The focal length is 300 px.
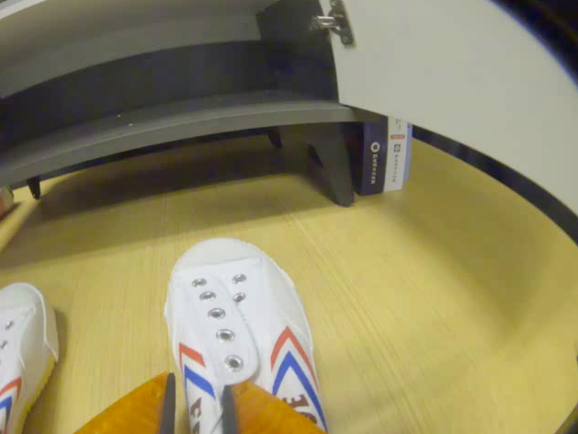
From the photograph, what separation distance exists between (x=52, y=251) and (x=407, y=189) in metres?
0.469

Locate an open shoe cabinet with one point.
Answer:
(153, 118)

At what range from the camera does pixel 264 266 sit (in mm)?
191

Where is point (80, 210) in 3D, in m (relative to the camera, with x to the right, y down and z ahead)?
(-0.291, -0.021, 0.341)

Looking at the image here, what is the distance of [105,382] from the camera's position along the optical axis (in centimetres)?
13.5

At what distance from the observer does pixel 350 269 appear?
24.9 centimetres

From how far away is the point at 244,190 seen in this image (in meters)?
0.376

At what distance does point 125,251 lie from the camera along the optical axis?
0.259 metres

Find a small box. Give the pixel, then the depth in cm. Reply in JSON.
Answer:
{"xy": [386, 154], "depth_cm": 35.8}

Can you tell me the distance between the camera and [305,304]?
213mm

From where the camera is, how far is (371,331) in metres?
0.193

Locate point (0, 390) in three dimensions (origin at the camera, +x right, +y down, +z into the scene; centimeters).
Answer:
(-14.9, 10.6, 7.3)

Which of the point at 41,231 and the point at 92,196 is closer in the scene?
the point at 41,231

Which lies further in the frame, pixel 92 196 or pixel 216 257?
pixel 92 196

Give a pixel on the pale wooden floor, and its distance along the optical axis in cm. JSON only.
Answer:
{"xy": [428, 288], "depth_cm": 23.3}

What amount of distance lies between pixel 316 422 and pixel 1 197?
58.7 centimetres

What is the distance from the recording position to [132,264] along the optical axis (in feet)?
0.799

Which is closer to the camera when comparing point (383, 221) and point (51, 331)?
point (51, 331)

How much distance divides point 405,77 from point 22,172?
335mm

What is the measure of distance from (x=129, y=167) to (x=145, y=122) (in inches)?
10.37
